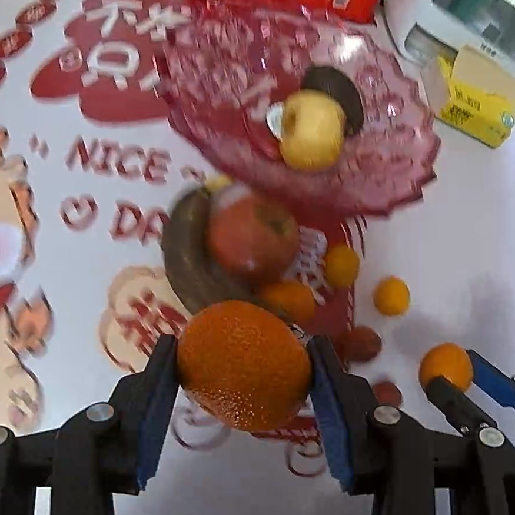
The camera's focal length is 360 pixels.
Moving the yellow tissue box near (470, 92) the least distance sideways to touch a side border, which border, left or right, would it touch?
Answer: right
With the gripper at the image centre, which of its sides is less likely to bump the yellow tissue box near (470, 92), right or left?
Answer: left
